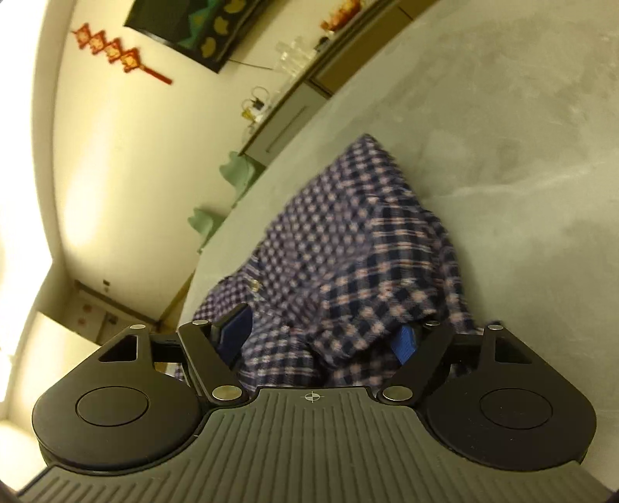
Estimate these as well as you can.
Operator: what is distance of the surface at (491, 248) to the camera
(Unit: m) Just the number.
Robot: 0.17
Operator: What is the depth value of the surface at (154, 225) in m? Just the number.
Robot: 2.59
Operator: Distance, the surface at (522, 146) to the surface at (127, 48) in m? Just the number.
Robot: 2.29
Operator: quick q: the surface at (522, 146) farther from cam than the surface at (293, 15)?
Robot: No
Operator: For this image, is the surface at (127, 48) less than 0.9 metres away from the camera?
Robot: No
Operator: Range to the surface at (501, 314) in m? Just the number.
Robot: 0.15
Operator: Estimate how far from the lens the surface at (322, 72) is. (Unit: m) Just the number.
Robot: 1.24
